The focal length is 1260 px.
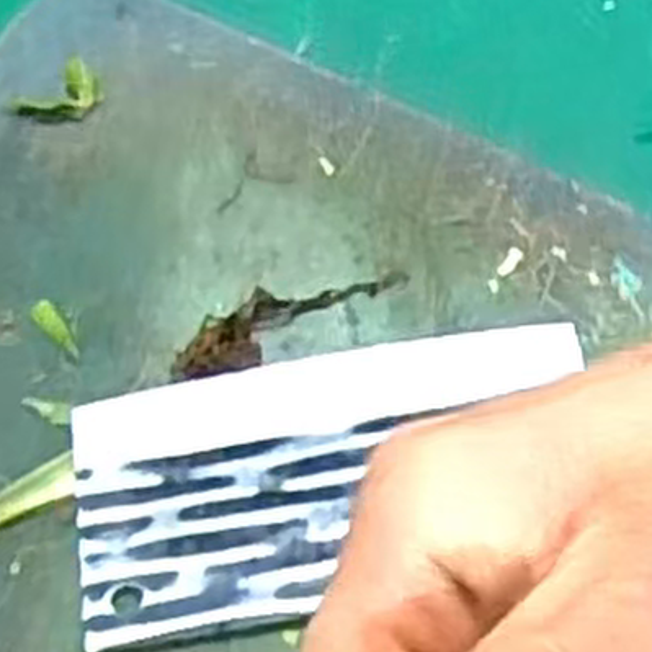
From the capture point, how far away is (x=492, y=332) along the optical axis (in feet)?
1.595

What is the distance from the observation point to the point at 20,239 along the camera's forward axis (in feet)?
1.706

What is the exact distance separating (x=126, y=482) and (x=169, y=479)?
1.6 centimetres

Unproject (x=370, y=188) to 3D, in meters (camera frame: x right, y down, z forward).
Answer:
(0.019, -0.058, 0.527)

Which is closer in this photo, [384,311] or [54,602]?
[54,602]

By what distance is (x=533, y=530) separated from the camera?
179mm

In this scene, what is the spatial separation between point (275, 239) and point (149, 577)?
0.146 meters

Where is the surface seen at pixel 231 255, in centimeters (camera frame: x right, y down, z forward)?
(-3.9, -2.9, 51.5)

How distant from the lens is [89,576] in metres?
0.450

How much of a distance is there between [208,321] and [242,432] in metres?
0.048

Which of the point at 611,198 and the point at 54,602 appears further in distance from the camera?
the point at 611,198

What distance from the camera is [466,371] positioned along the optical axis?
477mm

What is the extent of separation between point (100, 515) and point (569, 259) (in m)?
0.207

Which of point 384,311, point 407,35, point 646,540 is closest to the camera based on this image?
point 646,540

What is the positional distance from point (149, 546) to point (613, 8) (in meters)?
0.332

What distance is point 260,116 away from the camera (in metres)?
0.542

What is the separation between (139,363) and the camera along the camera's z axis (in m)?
0.493

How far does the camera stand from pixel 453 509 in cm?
18.6

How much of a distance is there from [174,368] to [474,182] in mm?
148

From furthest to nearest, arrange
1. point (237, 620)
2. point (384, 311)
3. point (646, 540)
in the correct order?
point (384, 311) → point (237, 620) → point (646, 540)

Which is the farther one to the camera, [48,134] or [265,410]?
[48,134]

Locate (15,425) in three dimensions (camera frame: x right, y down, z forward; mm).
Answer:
(-117, 37, 482)

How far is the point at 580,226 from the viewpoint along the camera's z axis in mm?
513
